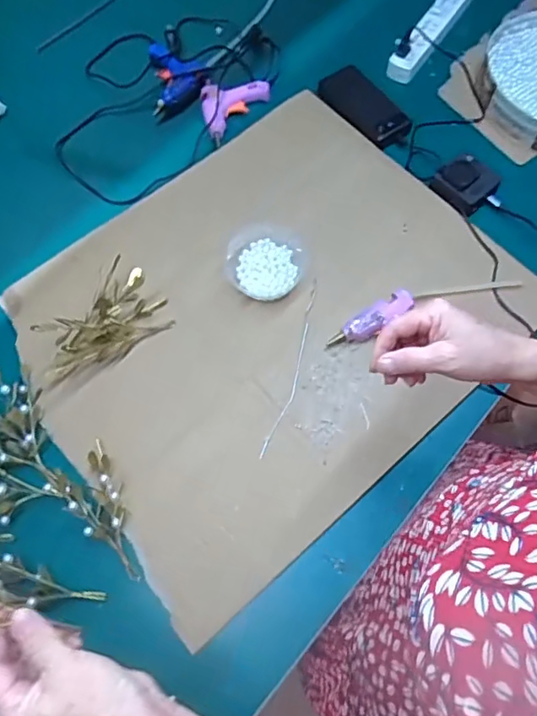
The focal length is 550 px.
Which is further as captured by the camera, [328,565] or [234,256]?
[234,256]

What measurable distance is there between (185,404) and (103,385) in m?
0.103

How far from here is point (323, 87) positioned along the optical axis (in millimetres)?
906

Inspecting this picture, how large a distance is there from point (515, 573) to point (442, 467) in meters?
0.395

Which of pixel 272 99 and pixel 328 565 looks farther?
pixel 272 99

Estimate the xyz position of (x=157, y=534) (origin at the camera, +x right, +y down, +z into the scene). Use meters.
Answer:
(-0.128, 0.206, 0.637)

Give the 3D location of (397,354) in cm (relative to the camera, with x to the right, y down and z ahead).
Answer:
(10.8, -0.3, 45.3)

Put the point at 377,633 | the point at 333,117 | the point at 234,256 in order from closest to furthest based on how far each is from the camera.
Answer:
1. the point at 377,633
2. the point at 234,256
3. the point at 333,117

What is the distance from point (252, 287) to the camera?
2.401ft

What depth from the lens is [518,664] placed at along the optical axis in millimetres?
224

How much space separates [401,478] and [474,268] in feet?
1.020

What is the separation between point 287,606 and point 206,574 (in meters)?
0.099

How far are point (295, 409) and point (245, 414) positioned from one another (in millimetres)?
63

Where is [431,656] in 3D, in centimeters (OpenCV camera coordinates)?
(8.1, 14.8, 26.5)

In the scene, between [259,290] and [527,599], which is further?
[259,290]

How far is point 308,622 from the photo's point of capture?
2.000 ft

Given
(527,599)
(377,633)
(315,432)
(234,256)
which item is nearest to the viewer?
(527,599)

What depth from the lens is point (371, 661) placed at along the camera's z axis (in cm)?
45.5

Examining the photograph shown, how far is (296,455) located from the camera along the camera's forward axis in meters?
0.664

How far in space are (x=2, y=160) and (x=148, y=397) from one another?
0.563 meters

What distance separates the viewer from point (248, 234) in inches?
29.59

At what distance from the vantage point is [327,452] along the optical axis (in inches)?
26.01

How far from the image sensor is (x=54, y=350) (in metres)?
0.706
